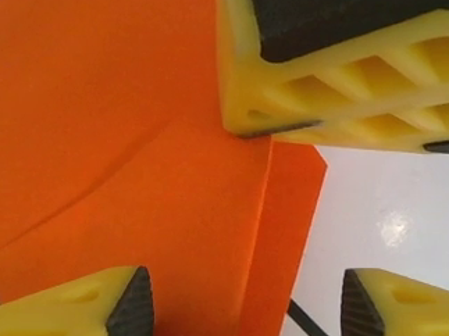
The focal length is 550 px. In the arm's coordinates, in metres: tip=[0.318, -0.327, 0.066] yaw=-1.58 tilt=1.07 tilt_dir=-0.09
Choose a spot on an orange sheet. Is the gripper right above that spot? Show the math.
Orange sheet: at (49, 59)
Where the gripper would land: (240, 306)
Error right in the image ~ -0.054 m
Error up in the image ~ 0.080 m
Image right, in the arm's axes = (cos(yaw), sin(yaw)) = (cos(-1.58), sin(-1.58)) = (-0.009, -1.000)
Image up, in the arm's axes = (-sin(yaw), cos(yaw)) = (1.000, -0.009)
Move = error right * image right + error up * image up = -0.054 * (-0.009, -1.000) + 0.080 * (1.000, -0.009) = (0.080, 0.053) m
Goal = tip + move = (0.318, -0.327) + (0.080, 0.053) = (0.398, -0.274) m
Distance to move = sqrt(0.080**2 + 0.053**2) = 0.096 m
Lined up (within 0.02 m)? 0.096 >= 0.02, so no
